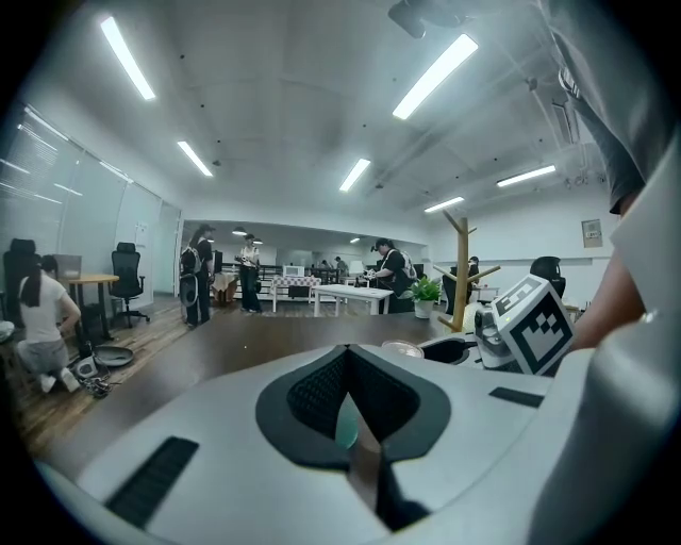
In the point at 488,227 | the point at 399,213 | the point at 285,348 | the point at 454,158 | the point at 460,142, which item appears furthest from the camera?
the point at 399,213

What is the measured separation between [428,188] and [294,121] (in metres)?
3.66

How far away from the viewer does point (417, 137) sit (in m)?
2.42

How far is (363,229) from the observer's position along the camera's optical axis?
487.0 centimetres

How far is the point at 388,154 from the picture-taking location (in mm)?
3036

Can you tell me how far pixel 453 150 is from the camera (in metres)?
2.38

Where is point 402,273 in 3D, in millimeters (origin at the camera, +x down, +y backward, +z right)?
(58, -2040, 790)

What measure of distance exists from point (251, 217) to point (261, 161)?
4.836 ft

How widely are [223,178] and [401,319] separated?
17.258 feet

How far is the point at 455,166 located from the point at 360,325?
412.9 centimetres

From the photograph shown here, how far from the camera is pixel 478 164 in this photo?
247.8 centimetres

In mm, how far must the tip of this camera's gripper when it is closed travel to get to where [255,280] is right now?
3414

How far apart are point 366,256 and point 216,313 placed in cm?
510.8

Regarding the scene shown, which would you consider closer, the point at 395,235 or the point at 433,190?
the point at 433,190

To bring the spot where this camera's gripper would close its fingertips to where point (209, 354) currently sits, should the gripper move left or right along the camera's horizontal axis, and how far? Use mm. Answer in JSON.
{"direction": "left", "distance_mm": 324}

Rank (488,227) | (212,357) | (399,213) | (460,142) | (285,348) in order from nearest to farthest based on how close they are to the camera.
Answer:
1. (212,357)
2. (285,348)
3. (460,142)
4. (488,227)
5. (399,213)

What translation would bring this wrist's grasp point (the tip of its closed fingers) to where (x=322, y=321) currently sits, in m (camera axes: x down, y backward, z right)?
(0.177, -0.560, -0.093)

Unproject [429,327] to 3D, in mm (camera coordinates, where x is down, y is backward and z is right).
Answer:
(264, -647, 389)

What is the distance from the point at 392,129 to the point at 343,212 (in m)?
2.61

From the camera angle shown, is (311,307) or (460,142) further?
(311,307)

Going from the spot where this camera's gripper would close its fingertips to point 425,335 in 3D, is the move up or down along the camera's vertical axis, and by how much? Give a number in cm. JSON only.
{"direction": "down", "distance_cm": 20.3}

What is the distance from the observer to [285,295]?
14.484 ft

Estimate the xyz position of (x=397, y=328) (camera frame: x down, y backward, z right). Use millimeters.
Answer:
(252, -635, 230)

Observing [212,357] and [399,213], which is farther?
[399,213]

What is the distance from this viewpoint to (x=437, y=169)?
3.07 metres

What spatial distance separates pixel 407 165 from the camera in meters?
2.98

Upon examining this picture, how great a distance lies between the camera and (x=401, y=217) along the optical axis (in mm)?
5215
